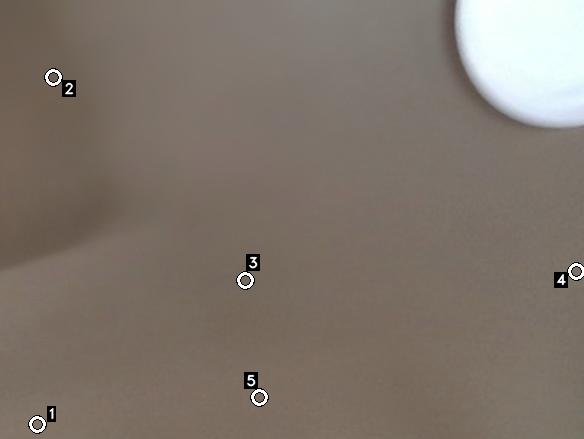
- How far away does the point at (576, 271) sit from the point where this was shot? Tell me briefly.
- The distance between the lens and the point at (576, 271) is 64.1cm.
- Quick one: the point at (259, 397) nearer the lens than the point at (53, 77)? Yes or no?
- no
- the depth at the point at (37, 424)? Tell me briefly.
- Seen from the camera, the point at (37, 424) lies at a depth of 63.4cm.
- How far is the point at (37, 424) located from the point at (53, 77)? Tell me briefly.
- The Euclidean distance from the point at (37, 424) to the point at (53, 77) measures 33.6cm.
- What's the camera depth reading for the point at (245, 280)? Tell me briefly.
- From the lens, the point at (245, 280) is about 61.7cm away.
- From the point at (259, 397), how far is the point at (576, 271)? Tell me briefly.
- As the crow flies, the point at (259, 397) to the point at (576, 271) is 30.8cm.
